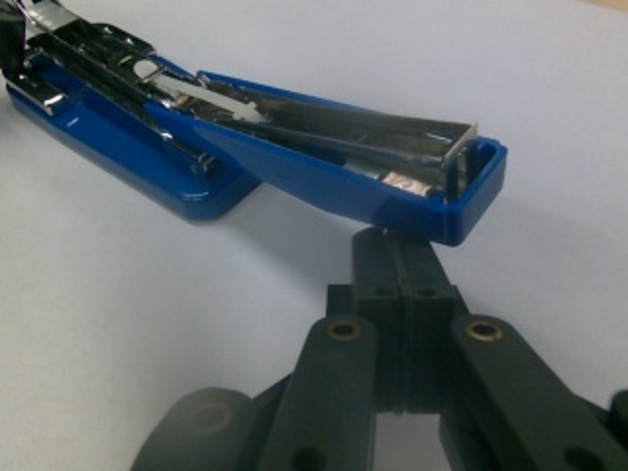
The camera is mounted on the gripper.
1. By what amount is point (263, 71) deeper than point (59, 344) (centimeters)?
I'd say 7.5 centimeters.
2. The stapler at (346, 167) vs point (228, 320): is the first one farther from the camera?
no
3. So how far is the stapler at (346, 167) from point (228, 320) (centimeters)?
approx 6.4 centimeters
